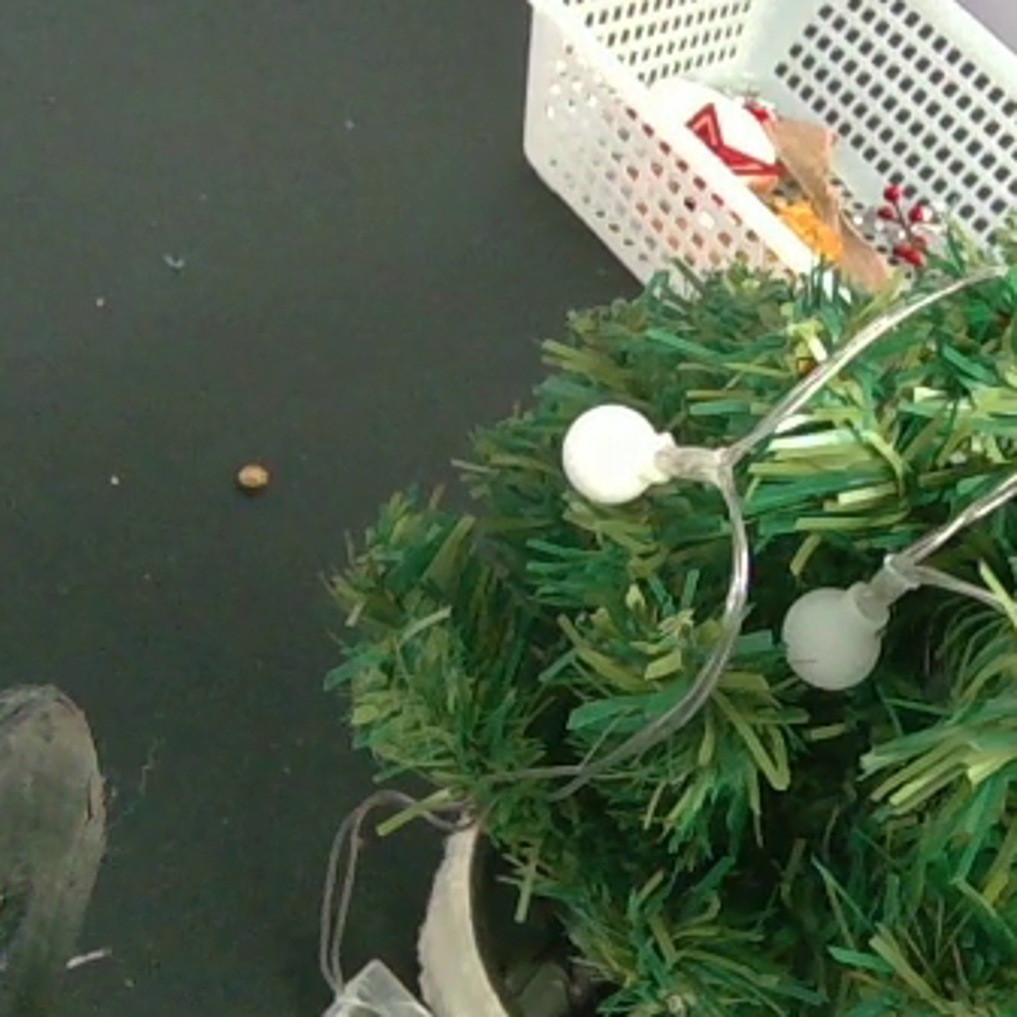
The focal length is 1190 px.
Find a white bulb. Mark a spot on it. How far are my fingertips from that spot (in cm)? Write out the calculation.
Where the fingertips would meet: pixel (656, 756), depth ≈ 9.6 cm
White bulb: pixel (615, 446), depth ≈ 18.4 cm
Ahead = object depth − fingertip depth = 18.4 − 9.6 = 8.8 cm
Right of the fingertips ≈ -0.6 cm
Down from the fingertips ≈ -1.8 cm
Total distance = √(ahead² + right² + down²) = √(8.8² + (-0.6)² + (-1.8)²) = 9.0 cm
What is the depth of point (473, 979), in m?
0.283
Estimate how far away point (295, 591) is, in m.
0.389
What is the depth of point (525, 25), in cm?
64.5
